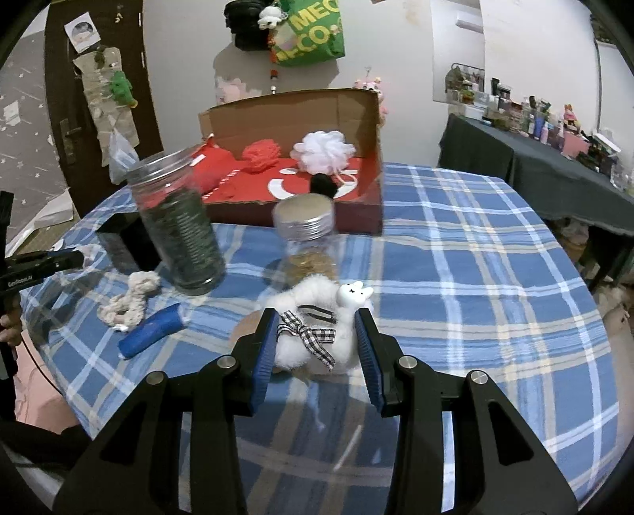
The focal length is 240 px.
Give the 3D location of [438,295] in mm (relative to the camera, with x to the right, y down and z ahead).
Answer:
(103, 36, 184)

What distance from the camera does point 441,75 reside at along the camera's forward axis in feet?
2.828

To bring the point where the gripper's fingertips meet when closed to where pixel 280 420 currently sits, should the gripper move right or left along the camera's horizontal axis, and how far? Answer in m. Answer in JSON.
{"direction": "left", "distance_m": 0.022}

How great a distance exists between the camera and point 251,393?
66 mm

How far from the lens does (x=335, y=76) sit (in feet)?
3.286

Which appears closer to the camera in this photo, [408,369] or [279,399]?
[408,369]

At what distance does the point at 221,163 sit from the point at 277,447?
49.8cm

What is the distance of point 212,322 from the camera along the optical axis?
18.4 centimetres

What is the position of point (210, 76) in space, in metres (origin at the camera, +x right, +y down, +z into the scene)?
(-0.619, -1.041, 1.072)

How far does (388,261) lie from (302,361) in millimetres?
143

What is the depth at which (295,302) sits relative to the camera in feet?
0.425

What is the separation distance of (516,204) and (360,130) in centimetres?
30.7

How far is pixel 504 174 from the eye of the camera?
533 mm

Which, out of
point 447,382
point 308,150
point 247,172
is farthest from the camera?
point 247,172

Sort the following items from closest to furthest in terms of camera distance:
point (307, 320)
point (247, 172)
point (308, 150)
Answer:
point (307, 320)
point (308, 150)
point (247, 172)

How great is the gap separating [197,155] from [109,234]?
11.82 inches

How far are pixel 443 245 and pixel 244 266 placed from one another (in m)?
0.208

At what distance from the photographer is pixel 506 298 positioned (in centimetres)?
16.8

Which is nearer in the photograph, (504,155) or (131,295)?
(131,295)

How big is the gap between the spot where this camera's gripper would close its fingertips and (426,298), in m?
0.105

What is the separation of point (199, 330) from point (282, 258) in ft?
0.349

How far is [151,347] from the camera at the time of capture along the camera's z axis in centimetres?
16.3

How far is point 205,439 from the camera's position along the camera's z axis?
4.3 centimetres

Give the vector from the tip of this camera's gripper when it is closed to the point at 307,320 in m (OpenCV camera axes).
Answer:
(-0.005, -0.002, -0.008)

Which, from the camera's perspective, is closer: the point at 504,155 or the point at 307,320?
the point at 307,320

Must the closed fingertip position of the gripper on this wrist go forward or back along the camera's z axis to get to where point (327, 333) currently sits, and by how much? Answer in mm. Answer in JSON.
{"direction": "back", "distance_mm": 19}

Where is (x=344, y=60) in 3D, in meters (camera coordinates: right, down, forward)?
(0.145, -0.953, 0.935)
